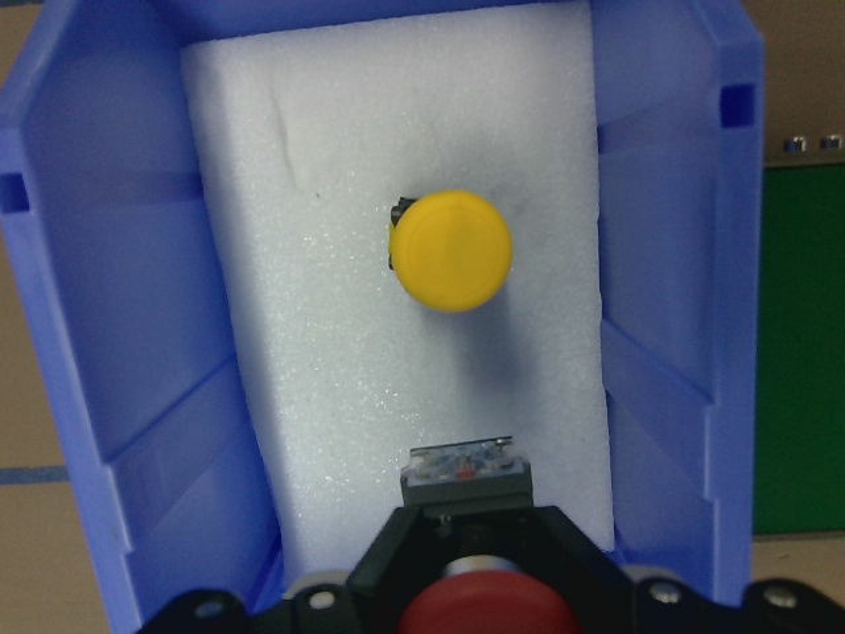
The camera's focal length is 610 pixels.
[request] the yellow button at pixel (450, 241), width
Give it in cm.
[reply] About 3.8 cm
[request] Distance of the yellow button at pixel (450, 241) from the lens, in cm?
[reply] About 19.2 cm
